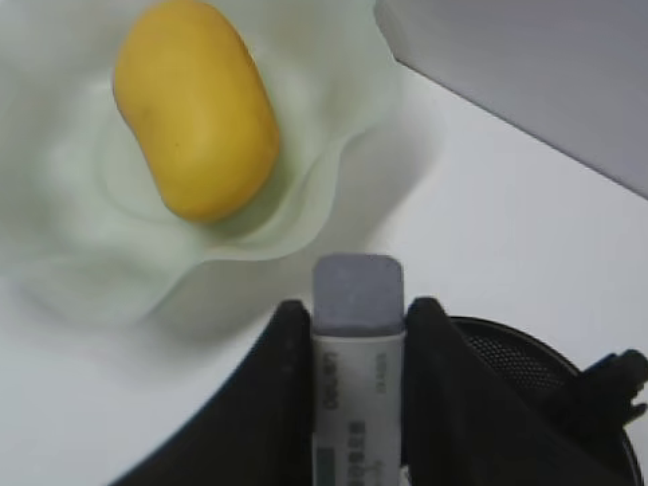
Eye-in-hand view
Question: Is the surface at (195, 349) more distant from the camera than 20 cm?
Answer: Yes.

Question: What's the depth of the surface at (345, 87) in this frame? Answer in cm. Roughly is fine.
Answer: 35 cm.

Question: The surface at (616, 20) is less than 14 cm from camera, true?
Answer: No.

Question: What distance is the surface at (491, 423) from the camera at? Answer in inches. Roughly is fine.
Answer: 3 in.

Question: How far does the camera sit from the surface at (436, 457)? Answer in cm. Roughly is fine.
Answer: 9 cm.

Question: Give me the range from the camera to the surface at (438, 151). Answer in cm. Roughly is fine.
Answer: 36 cm.

